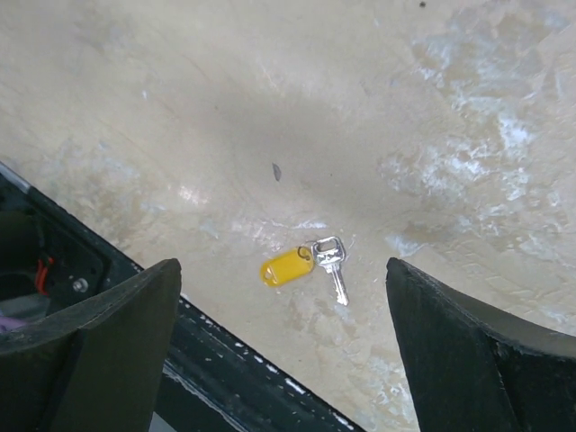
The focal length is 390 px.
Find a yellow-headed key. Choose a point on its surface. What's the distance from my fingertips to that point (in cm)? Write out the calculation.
Where the fingertips would meet: at (279, 290), depth: about 14.8 cm
Yellow-headed key: at (289, 265), depth: about 31.1 cm
Ahead = object depth - fingertip depth = 31.1 - 14.8 = 16.3 cm
Right of the fingertips: about 0.6 cm
Down from the fingertips: about 0.9 cm
Total distance = sqrt(ahead^2 + right^2 + down^2) = sqrt(16.3^2 + 0.6^2 + 0.9^2) = 16.3 cm
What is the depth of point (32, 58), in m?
0.399
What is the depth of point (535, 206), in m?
0.251
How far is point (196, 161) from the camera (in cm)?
33.9
